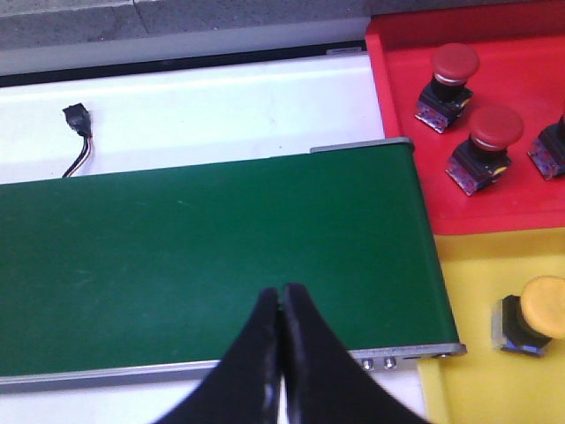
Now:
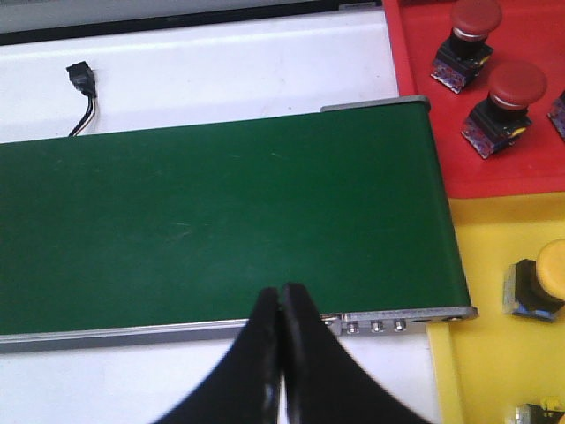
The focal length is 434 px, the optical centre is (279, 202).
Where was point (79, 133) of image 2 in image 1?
[73, 173]
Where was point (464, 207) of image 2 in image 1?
[450, 243]
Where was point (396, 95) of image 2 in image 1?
[382, 137]
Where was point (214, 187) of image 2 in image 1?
[207, 226]
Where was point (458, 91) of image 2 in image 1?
[441, 131]
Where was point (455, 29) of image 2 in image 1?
[436, 74]
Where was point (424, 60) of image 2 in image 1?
[408, 102]
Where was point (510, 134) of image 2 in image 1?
[492, 173]
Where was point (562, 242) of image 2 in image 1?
[544, 279]
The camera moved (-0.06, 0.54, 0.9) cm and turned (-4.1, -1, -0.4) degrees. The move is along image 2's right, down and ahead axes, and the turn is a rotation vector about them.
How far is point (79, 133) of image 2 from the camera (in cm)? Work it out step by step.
In image 1: (73, 173)
Lens distortion: small
Without the rotation = (73, 173) rotated by (4.1, 1, 0.4) degrees = (81, 141)
Shift in y = 141 - 133 = 8 px, too small to triangulate
Estimated depth ~ 42.6 cm
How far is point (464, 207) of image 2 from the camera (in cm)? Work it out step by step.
In image 1: (450, 243)
Lens distortion: small
Without the rotation = (450, 243) rotated by (4.1, 1, 0.4) degrees = (458, 213)
Shift in x = 458 - 464 = -6 px, too small to triangulate
Estimated depth ~ 33.3 cm
